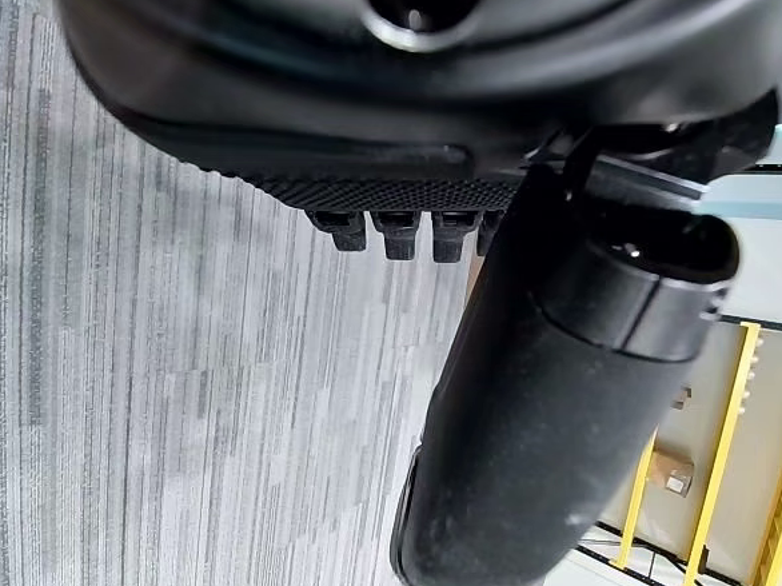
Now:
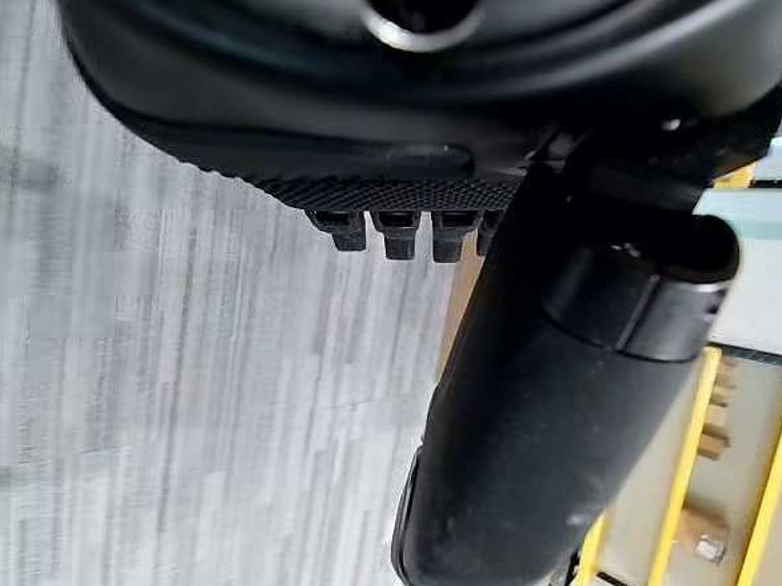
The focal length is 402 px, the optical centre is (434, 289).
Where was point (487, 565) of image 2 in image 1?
on the gripper
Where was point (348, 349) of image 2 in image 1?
[404, 300]
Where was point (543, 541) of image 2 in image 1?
on the gripper
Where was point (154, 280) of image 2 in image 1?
[296, 237]
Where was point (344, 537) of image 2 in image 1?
[398, 456]
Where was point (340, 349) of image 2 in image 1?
[400, 300]
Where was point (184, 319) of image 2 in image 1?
[311, 267]
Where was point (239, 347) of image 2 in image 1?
[340, 292]
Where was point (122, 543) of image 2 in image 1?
[270, 434]
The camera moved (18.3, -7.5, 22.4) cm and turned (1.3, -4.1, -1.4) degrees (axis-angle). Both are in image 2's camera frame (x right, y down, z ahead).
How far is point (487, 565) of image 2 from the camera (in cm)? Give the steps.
In image 1: it moves with the camera, so can't triangulate
Depth by eye ≈ 7.2 cm
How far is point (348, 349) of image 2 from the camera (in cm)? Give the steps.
In image 1: (404, 300)
Lens distortion: small
Without the rotation = (404, 300) rotated by (-1.3, 4.1, 1.4) degrees = (432, 309)
Parallax in x = 432 - 348 = 84 px
Pixels from centre = 432 - 434 = -2 px
Depth = (focal length * move right - pixels from centre * move ahead) / parallax = (402 * 18.3 - (-2) * 22.4) / 84 = (7356.6 - (-44.8)) / 84 = 7401.4 / 84 = 88.1 cm
